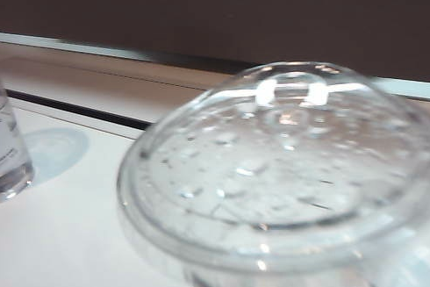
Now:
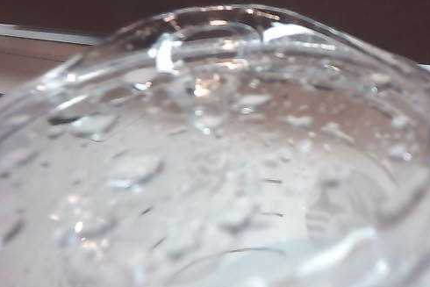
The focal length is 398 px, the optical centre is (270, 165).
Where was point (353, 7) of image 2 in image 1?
[364, 33]
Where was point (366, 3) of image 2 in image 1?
[375, 29]
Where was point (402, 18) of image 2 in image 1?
[406, 43]
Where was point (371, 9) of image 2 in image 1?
[380, 35]
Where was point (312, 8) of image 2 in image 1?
[330, 32]
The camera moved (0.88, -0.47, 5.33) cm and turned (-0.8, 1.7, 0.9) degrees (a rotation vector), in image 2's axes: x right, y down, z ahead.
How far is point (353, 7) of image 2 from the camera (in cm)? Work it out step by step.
In image 1: (364, 33)
Lens distortion: small
Corrected for the turn = (364, 33) rotated by (0.8, -1.7, -0.9) degrees = (350, 26)
Disparity in y = 26 - 7 = 19 px
Pixels from centre = 26 - 165 = -139 px
Depth = (focal length × move down - pixels from centre × move ahead) / disparity = (398 × (-0.47) - (-139) × 5.33) / 19 = (-187.06 - (-740.87)) / 19 = 553.81 / 19 = 29.1 cm
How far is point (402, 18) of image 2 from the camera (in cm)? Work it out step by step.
In image 1: (406, 43)
Lens distortion: small
Corrected for the turn = (406, 43) rotated by (0.8, -1.7, -0.9) degrees = (392, 36)
Disparity in y = 36 - 18 = 18 px
Pixels from centre = 36 - 165 = -129 px
Depth = (focal length × move down - pixels from centre × move ahead) / disparity = (398 × (-0.47) - (-129) × 5.33) / 18 = (-187.06 - (-687.57)) / 18 = 500.51 / 18 = 27.8 cm
